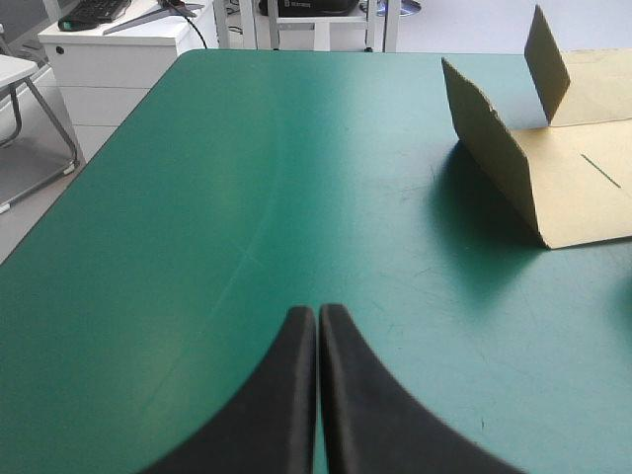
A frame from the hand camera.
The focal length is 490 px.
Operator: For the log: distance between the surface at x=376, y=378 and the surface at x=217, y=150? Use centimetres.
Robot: Approximately 45.4 cm
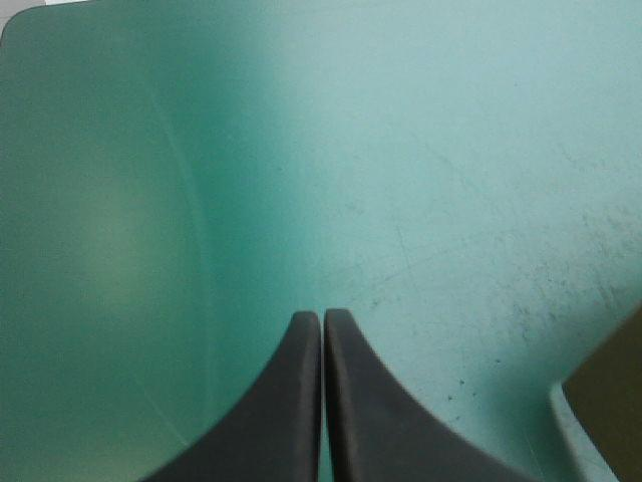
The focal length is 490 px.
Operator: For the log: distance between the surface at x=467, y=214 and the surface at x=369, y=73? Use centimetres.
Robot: Approximately 16.8 cm
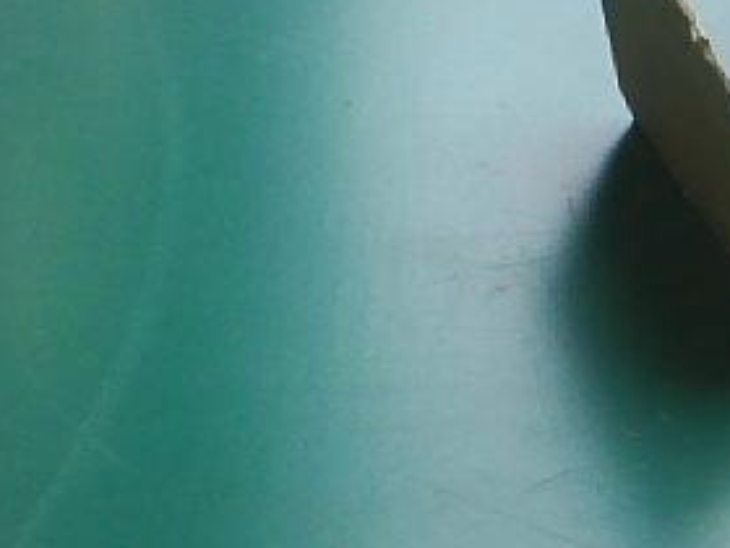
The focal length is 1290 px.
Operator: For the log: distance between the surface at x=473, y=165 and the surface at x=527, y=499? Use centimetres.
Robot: Approximately 18.1 cm
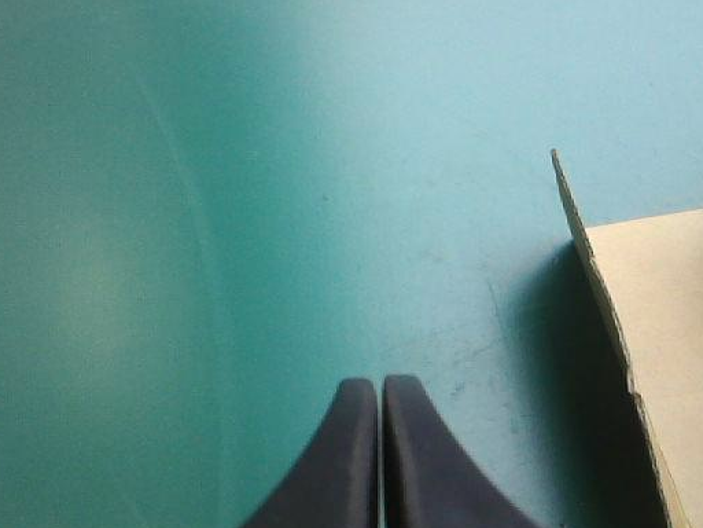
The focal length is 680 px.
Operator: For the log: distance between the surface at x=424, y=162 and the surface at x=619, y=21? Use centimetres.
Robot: Approximately 18.6 cm
